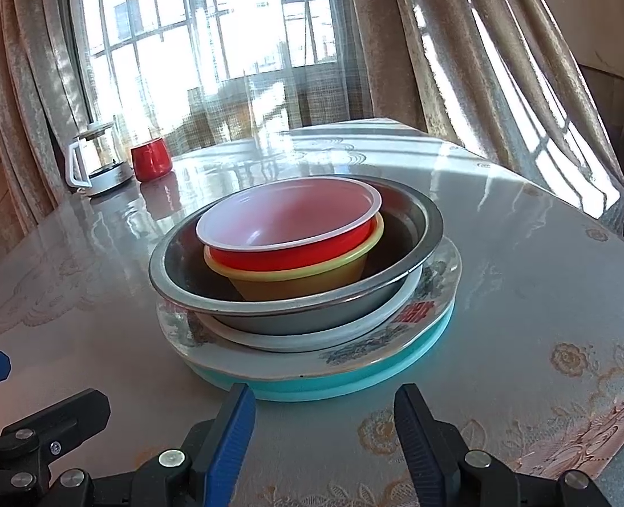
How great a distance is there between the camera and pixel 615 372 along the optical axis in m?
0.146

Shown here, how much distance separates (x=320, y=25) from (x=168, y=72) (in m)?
0.570

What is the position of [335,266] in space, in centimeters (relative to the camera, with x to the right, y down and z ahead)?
(1.2, 0.6, 18.1)

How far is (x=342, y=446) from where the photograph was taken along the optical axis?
15.1 cm

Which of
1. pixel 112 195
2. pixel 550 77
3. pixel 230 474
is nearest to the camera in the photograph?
pixel 230 474

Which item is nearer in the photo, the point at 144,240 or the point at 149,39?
the point at 144,240

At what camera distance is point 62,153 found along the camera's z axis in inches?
39.32

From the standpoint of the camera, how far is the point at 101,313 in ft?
0.943

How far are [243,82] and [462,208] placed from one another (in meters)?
1.023

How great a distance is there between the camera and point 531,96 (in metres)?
0.948

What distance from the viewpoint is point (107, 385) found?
0.673ft

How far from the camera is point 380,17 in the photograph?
3.032 feet

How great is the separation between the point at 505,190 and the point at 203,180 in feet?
1.661

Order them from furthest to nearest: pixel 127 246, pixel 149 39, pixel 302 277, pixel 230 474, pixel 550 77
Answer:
pixel 149 39
pixel 550 77
pixel 127 246
pixel 302 277
pixel 230 474

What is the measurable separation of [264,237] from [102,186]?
2.229ft

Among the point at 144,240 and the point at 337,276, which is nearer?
the point at 337,276

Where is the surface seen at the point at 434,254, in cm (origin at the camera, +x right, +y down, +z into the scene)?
(7.9, 0.0, 21.7)

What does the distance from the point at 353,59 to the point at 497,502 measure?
1297mm

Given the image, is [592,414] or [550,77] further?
[550,77]

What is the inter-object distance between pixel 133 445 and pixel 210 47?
127.4cm

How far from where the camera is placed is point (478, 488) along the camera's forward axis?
5.8 centimetres

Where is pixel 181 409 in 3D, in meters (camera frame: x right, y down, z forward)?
(-0.078, 0.090, 0.182)

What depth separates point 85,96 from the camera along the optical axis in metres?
0.988
